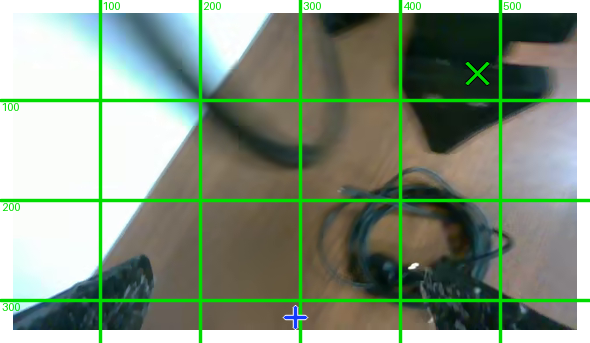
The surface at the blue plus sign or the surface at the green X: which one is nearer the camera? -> The surface at the green X.
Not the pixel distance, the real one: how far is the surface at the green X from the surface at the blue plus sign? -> 0.342 m.
